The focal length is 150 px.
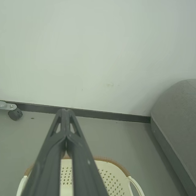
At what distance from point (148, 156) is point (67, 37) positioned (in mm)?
634

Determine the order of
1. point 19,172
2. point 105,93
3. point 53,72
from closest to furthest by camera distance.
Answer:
point 19,172
point 53,72
point 105,93

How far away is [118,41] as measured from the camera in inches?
24.68

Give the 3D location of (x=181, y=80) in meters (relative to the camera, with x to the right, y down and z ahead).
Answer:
(0.359, -0.074, 0.740)

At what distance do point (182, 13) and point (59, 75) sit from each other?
1.686 ft

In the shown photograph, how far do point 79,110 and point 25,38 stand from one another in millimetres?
431

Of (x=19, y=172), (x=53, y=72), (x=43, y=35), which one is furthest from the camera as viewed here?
(x=53, y=72)

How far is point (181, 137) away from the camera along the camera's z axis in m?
0.628

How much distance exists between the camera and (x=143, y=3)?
1.855ft

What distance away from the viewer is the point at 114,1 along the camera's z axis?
0.542 m

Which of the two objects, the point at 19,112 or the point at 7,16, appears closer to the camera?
the point at 7,16

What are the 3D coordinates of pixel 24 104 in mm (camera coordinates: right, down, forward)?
(-380, 33, 710)

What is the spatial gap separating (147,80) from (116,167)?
445 mm

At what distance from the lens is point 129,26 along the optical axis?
60.2cm

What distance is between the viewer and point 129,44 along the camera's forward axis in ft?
2.112

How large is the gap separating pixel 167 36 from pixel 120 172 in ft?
1.766

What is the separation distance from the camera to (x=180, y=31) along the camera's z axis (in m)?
0.652

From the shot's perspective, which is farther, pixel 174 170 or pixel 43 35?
pixel 174 170

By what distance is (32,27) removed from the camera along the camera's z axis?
0.525 metres

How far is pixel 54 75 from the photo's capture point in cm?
65.6

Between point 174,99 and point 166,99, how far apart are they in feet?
0.150

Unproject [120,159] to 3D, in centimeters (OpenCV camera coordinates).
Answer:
(10.1, 27.2, 67.2)

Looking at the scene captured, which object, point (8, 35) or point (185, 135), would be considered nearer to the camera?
point (8, 35)
